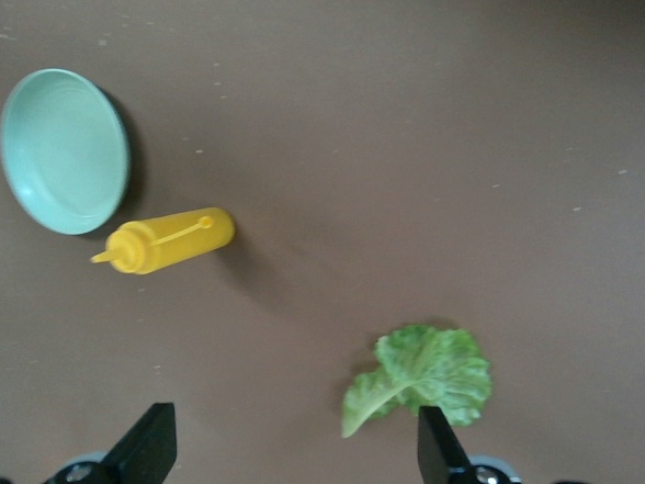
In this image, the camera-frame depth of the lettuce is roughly 0.431m.
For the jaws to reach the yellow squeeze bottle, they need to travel 0.143m left, 0.048m up and 0.202m forward.
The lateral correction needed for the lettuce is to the right.
